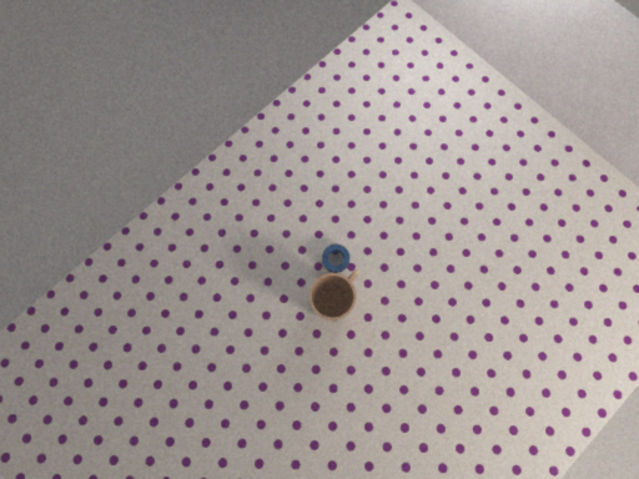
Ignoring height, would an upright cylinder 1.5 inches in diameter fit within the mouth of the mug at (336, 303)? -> yes
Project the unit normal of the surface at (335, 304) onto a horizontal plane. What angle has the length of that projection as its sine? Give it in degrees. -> 0
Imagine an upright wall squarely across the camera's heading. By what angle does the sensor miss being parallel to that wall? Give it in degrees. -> 76
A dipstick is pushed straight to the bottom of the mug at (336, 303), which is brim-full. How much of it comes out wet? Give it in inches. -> 3.0
